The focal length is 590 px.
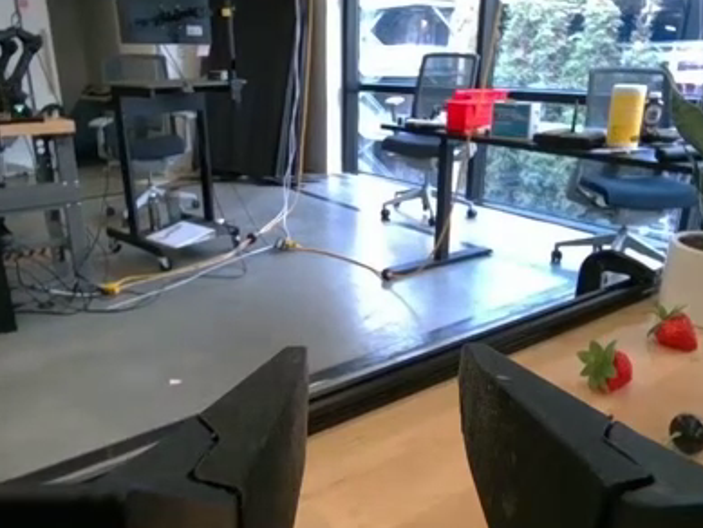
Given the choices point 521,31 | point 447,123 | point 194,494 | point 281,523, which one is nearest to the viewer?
point 194,494

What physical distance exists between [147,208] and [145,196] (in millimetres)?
80

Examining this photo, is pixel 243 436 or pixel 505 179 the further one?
pixel 505 179

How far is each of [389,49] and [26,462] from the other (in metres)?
3.78

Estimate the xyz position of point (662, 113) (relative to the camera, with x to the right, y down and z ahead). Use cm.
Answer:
(116.0, -56.4, 222.0)

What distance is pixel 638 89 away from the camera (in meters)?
2.10

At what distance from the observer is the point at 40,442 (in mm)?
1707

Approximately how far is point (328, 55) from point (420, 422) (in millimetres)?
4602

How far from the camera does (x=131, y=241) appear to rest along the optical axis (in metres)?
3.12

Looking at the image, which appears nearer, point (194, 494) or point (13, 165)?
point (194, 494)

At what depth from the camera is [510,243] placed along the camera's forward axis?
138.22 inches

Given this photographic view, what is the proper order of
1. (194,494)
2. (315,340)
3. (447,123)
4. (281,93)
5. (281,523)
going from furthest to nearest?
(281,93) > (447,123) > (315,340) > (281,523) > (194,494)

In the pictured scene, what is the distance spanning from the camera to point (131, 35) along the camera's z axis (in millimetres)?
2931

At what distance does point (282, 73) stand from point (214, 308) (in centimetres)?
245.1

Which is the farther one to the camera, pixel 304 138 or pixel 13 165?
pixel 304 138

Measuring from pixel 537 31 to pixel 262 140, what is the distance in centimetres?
213.5

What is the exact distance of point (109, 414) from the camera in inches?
72.86

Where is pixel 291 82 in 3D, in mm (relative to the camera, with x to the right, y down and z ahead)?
(-460, -1381, 4465)

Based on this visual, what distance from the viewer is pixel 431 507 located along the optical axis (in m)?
0.34

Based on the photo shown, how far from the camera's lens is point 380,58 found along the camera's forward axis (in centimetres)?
455.1

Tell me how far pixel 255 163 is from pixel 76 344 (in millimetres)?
2661

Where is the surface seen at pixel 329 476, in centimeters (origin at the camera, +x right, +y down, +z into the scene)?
(-1.4, 13.3, 36.3)

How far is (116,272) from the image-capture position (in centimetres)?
298.5
